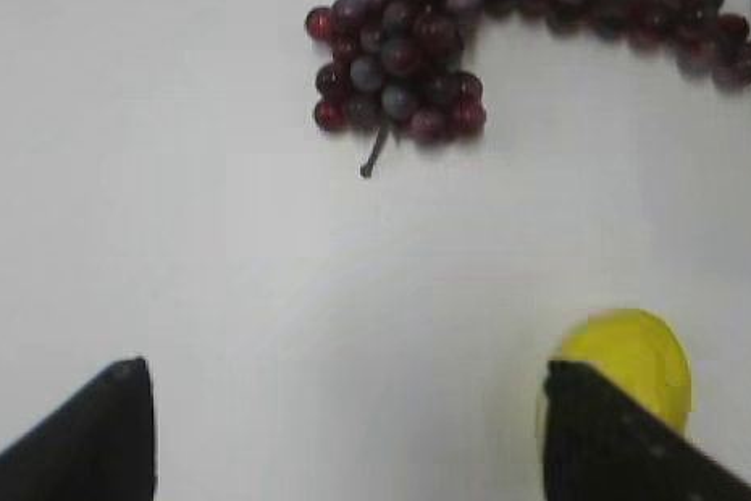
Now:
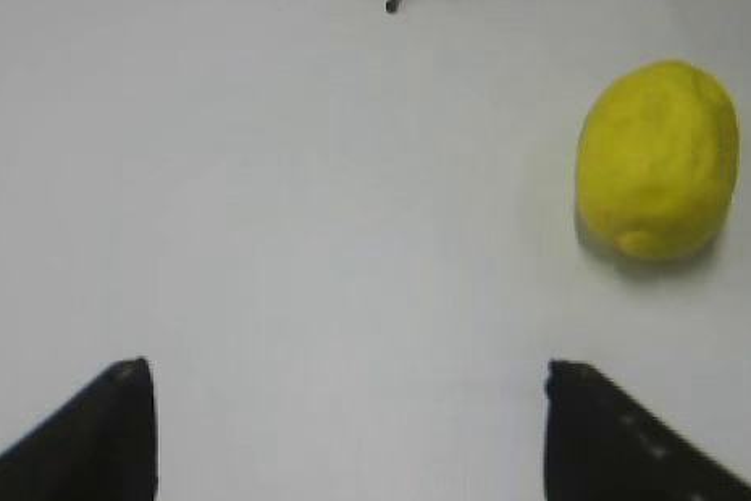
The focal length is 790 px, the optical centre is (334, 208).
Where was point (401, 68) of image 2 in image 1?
[373, 248]
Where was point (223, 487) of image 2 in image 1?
out of view
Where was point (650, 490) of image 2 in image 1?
on the gripper
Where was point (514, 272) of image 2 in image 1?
[470, 483]
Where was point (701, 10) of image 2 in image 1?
[672, 197]
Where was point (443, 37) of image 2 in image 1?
[415, 213]
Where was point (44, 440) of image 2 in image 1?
on the gripper
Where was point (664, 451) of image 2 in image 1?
on the gripper
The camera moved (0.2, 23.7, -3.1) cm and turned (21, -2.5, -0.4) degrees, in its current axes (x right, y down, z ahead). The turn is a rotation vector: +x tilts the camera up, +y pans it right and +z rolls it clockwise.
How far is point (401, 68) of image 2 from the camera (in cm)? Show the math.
Match in image 1: (373, 248)
Lens distortion: small
Without the rotation = (373, 248) rotated by (-21, 2.5, 0.4) degrees = (412, 559)
Disparity in y = 559 - 68 = 491 px
Pixels from centre = 559 - 208 = 351 px
Depth = (focal length * move down - pixels from centre * move ahead) / disparity = (790 * 23.7 - 351 * (-3.1)) / 491 = (18723 - (-1088.1)) / 491 = 19811.1 / 491 = 40.3 cm
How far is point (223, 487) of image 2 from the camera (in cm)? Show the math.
Match in image 1: out of view, so can't triangulate
Depth by eye ≈ 31.3 cm
